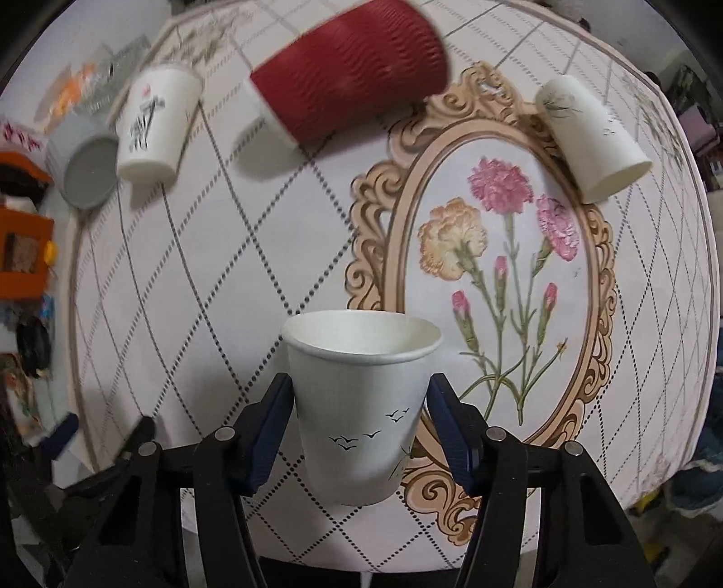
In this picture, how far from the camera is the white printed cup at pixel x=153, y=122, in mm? 127 millimeters from the camera.
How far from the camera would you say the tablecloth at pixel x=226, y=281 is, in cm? 16.9 centimeters from the camera.
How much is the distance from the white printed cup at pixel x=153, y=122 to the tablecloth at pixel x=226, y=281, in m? Just about 0.135 meters.
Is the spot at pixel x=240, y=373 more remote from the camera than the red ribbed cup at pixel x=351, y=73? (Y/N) Y
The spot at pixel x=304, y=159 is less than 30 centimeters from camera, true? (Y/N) Y
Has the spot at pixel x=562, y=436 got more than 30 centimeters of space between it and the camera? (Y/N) N
